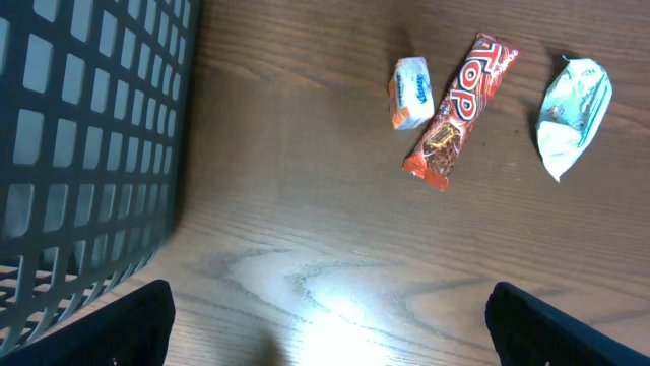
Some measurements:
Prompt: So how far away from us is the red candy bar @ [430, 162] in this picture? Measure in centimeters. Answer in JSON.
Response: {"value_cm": 34.0}

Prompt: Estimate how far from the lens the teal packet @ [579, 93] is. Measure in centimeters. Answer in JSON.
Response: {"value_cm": 31.7}

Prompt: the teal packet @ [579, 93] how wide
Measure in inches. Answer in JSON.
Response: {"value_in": 2.2}

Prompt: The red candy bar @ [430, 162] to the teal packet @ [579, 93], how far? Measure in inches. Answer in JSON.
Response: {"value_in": 6.1}

